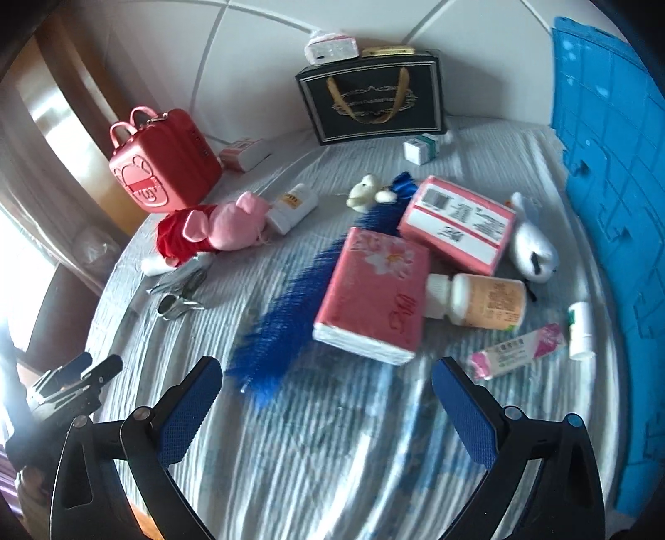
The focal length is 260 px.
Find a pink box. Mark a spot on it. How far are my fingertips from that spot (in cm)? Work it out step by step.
Where the fingertips would meet: pixel (329, 354), depth ≈ 12.9 cm
Pink box: pixel (373, 308), depth ≈ 21.0 cm
Forward = object depth − fingertip depth = 21.0 − 12.9 = 8.1 cm
Right of the fingertips ≈ 3.7 cm
Down from the fingertips ≈ -1.6 cm
Total distance = √(forward² + right² + down²) = √(8.1² + 3.7² + (-1.6)²) = 9.0 cm
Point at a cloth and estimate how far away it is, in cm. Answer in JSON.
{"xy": [354, 452], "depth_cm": 20.4}
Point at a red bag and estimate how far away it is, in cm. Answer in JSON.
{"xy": [167, 165], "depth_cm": 40.1}
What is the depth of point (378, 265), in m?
0.23
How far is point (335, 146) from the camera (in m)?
0.50
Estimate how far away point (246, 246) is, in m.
0.38
